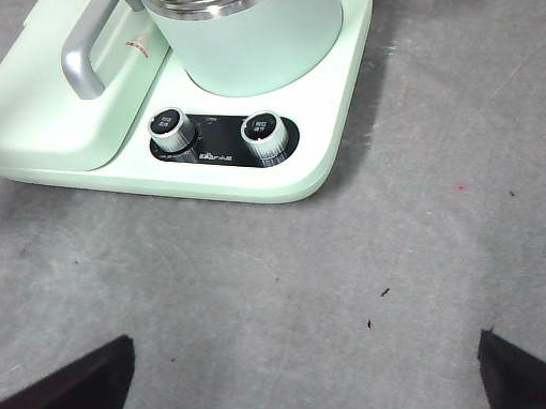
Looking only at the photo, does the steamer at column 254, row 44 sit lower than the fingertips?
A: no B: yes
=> A: no
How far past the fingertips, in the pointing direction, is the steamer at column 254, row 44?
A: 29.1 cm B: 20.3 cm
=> A: 29.1 cm
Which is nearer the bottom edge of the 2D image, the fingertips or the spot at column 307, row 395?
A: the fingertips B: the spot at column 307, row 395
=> B: the spot at column 307, row 395
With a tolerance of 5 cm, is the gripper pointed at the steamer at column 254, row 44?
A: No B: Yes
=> A: No
